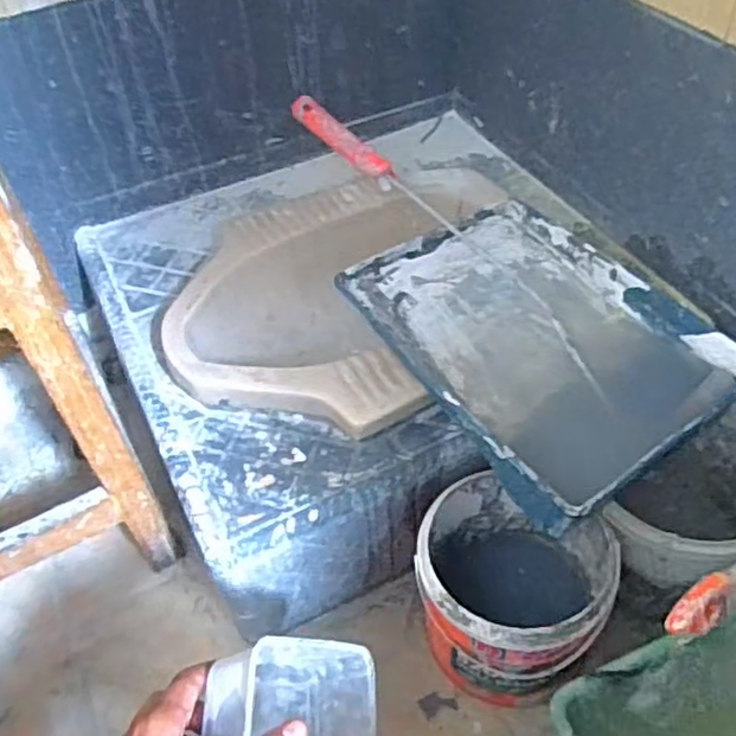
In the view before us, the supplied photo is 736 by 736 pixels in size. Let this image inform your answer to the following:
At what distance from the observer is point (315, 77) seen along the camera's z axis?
108.3cm

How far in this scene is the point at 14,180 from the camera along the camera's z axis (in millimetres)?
992

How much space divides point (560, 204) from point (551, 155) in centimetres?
6.9

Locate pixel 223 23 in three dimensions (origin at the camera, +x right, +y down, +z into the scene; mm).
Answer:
(-187, -445, 976)

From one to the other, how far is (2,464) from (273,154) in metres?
0.60

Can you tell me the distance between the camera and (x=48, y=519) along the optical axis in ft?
2.60

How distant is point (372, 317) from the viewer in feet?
2.59

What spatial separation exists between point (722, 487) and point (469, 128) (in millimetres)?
649

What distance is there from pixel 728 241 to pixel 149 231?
0.74 metres

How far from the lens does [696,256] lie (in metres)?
0.86

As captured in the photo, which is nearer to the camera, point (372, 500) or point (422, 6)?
point (372, 500)

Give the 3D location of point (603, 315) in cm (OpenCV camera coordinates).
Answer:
(26.6, -5.9, 85.1)

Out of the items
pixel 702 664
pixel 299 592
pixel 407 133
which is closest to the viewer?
pixel 702 664

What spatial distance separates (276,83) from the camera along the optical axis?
1.06 m

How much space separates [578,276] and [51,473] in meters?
0.74

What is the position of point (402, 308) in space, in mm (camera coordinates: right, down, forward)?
(37, -64, 813)

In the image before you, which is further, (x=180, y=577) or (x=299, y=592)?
(x=180, y=577)

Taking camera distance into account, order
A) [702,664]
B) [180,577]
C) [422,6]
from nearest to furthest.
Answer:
[702,664] < [180,577] < [422,6]

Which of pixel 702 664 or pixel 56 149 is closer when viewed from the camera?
pixel 702 664

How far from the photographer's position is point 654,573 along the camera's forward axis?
2.403 ft

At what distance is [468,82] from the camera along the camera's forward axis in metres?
1.14

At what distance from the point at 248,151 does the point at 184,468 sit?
1.734 ft

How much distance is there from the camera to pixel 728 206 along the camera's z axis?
31.27 inches
